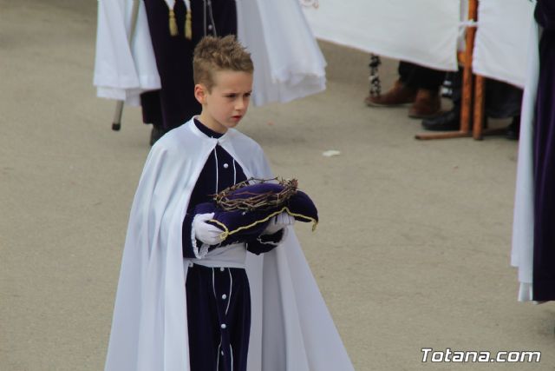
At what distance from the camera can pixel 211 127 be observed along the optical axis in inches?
278

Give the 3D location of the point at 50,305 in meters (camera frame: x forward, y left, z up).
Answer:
(10.40, 1.05, -0.55)

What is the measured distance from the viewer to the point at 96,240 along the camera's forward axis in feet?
39.6

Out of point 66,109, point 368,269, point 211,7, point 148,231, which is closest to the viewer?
point 148,231

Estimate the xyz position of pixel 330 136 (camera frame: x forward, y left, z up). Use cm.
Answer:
(1633, -39, 35)

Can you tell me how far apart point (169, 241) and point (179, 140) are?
346 mm

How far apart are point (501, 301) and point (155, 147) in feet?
13.5

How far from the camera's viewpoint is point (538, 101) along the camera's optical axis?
9695 mm

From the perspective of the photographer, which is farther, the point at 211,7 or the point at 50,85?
the point at 50,85

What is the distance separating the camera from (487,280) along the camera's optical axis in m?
11.2

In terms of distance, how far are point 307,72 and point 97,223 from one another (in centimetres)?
346

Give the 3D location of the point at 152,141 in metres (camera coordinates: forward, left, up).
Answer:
(15.32, 0.85, 0.30)

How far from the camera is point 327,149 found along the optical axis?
15656 millimetres

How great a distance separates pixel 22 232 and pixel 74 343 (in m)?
2.65

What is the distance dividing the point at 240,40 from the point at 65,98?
2961mm

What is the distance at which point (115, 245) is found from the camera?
1195 centimetres

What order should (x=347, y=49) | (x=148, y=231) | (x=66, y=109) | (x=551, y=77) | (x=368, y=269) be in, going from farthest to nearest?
1. (x=347, y=49)
2. (x=66, y=109)
3. (x=368, y=269)
4. (x=551, y=77)
5. (x=148, y=231)

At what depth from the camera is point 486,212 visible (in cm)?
1323

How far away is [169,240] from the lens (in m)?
6.86

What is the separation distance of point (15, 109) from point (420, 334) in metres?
7.39

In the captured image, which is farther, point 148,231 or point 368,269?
point 368,269

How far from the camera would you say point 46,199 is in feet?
43.7

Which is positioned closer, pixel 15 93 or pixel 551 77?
pixel 551 77
